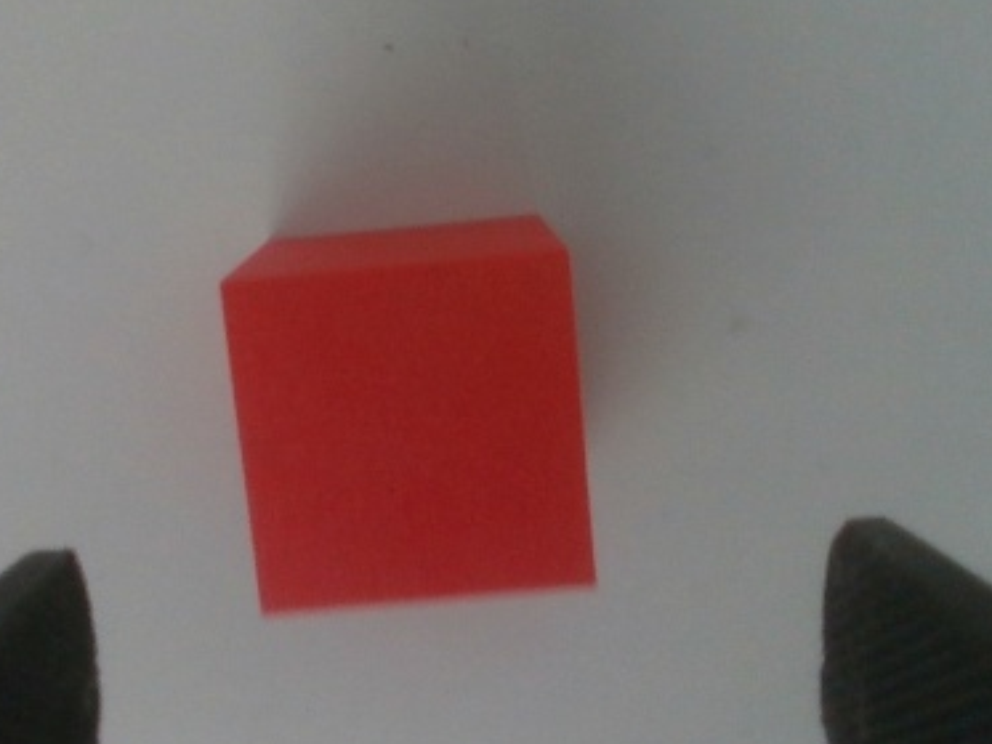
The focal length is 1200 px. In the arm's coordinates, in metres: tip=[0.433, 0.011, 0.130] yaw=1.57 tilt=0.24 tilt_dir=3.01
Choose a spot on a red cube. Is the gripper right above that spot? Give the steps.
Red cube: at (402, 330)
Where the gripper would land: (447, 503)
Error right in the image ≈ -0.005 m
Error up in the image ≈ 0.024 m
Image right, in the arm's axes = (cos(yaw), sin(yaw)) = (cos(1.57), sin(1.57)) = (0.001, 1.000)
Image up, in the arm's axes = (-sin(yaw), cos(yaw)) = (-1.000, 0.001)
Move = error right × image right + error up × image up = -0.005 × (0.001, 1.000) + 0.024 × (-1.000, 0.001) = (-0.024, -0.005) m
New position = tip + move = (0.433, 0.011) + (-0.024, -0.005) = (0.409, 0.006) m
Distance to move = √((-0.024)² + (-0.005)²) = 0.025 m
Lined up (within 0.02 m)? 0.025 ≥ 0.02, so no
